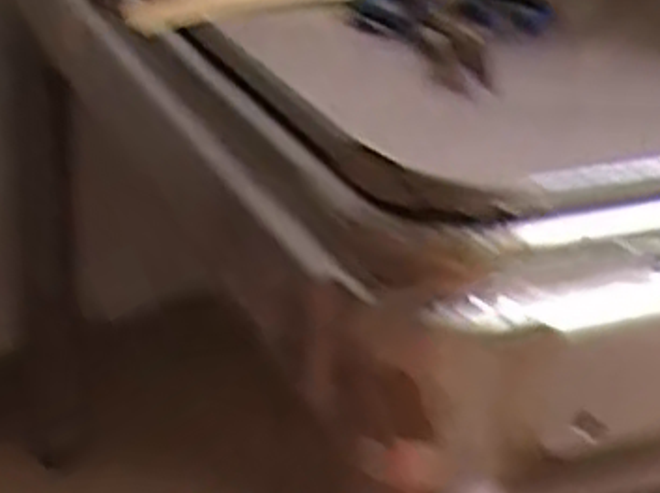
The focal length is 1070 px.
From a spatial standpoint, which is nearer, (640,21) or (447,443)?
(447,443)

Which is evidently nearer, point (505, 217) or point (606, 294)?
point (505, 217)

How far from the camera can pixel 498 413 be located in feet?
1.35

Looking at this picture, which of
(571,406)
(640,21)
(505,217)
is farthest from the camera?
(640,21)

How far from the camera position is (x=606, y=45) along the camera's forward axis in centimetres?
99.3

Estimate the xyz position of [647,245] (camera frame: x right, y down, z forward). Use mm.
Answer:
(120, 0, 410)

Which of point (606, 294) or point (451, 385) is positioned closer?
point (451, 385)

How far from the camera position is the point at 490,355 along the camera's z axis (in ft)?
1.30

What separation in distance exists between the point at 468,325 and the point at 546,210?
2.00 inches

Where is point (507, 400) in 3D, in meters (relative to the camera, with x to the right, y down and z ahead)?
(0.068, 0.059, 0.409)

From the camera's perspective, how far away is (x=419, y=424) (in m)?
0.41

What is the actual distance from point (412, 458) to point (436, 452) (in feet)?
0.04

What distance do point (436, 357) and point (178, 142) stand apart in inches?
47.84

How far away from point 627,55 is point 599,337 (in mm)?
653

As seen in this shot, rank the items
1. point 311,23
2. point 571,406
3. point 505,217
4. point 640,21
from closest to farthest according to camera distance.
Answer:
point 505,217, point 571,406, point 311,23, point 640,21

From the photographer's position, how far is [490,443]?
42.0cm

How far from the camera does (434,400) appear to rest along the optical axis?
15.81 inches

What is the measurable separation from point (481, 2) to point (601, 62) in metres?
0.46

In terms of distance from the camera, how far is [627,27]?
0.99m

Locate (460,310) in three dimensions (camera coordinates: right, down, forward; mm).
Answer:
(48, 24, 394)

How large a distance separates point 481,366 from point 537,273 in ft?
0.14

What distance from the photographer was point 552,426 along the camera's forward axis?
1.416 feet

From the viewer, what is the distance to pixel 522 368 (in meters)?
0.40
